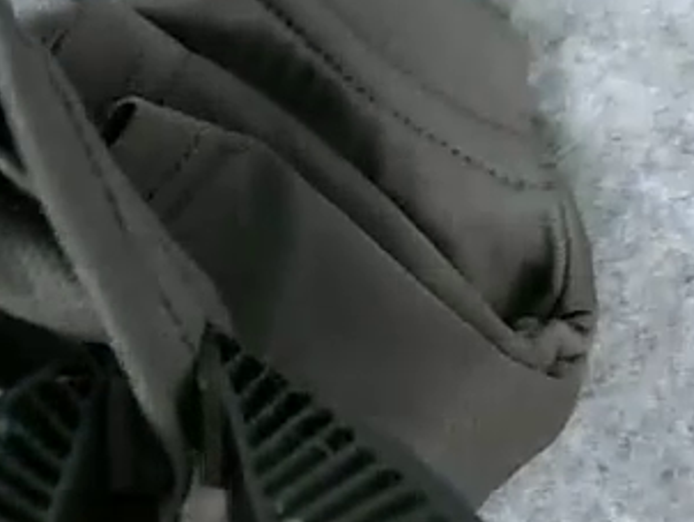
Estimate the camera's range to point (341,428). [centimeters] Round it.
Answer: roughly 11 centimeters
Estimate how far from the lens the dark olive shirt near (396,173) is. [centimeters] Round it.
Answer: roughly 18 centimeters
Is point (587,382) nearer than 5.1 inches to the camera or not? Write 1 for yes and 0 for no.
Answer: 0
